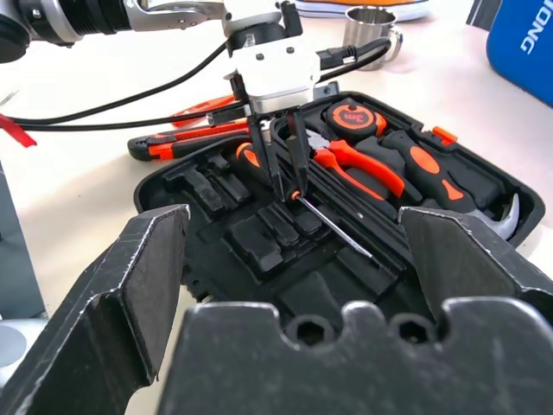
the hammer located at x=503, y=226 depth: 10.9 inches
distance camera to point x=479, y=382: 1.6 inches
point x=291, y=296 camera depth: 9.5 inches
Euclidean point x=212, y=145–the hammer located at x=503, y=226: 10.4 inches
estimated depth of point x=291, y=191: 11.9 inches
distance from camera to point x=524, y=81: 19.1 inches
